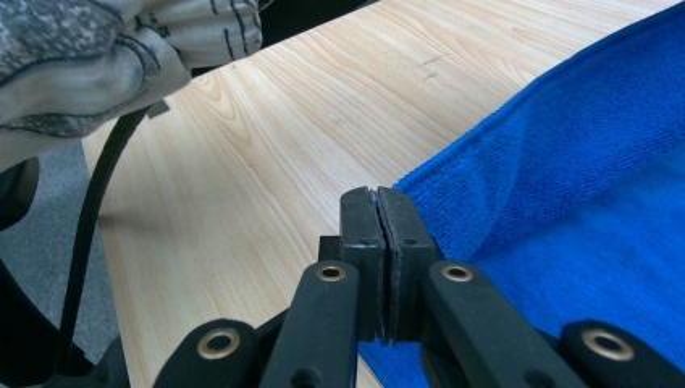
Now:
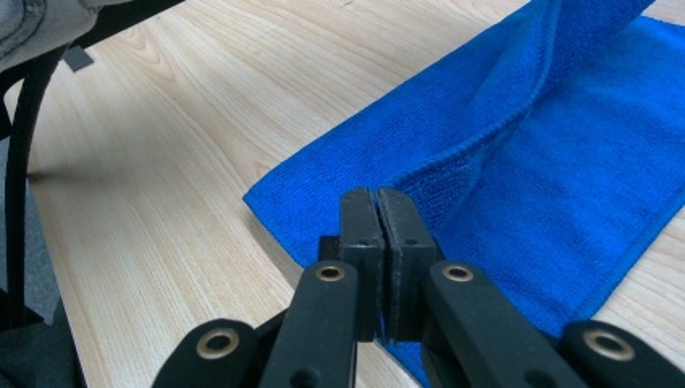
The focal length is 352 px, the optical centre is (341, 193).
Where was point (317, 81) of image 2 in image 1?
[402, 166]
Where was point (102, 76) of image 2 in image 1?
[177, 127]
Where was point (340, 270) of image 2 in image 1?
on the gripper
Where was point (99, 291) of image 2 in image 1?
hidden
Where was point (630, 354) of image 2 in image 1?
on the gripper
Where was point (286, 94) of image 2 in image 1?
[370, 177]
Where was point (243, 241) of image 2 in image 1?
hidden
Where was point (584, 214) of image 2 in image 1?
out of view
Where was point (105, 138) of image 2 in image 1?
[179, 201]
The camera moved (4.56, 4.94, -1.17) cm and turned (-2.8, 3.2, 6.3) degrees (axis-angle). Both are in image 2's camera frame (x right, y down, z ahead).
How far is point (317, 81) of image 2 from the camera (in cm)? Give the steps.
In image 1: (402, 166)
Lens distortion: small
With the camera's turn undone = (402, 166) rotated by (2.8, -3.2, -6.3) degrees = (378, 143)
Shift in y = 143 - 81 = 62 px
Pixels from centre = 143 - 193 = -50 px
Depth = (focal length * move down - pixels from centre * move ahead) / shift = (352 * 4.94 - (-50) * (-1.17)) / 62 = (1738.88 - 58.5) / 62 = 1680.38 / 62 = 27.1 cm
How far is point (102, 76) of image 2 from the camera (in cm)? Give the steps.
In image 1: (177, 127)
Lens distortion: small
With the camera's turn undone = (177, 127) rotated by (2.8, -3.2, -6.3) degrees = (143, 127)
Shift in y = 127 - 76 = 51 px
Pixels from centre = 127 - 193 = -66 px
Depth = (focal length * move down - pixels from centre * move ahead) / shift = (352 * 4.94 - (-66) * (-1.17)) / 51 = (1738.88 - 77.22) / 51 = 1661.66 / 51 = 32.6 cm
